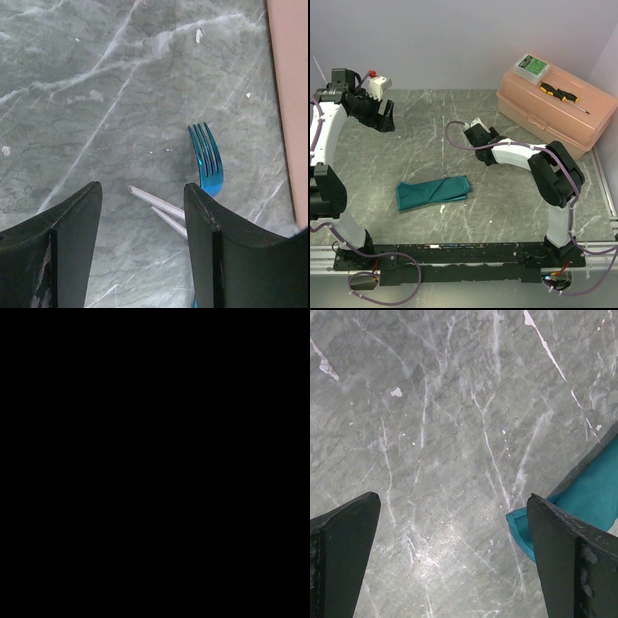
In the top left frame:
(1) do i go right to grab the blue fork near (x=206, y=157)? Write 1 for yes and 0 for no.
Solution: 1
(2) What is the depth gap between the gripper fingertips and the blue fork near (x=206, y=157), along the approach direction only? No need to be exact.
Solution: 0.05 meters
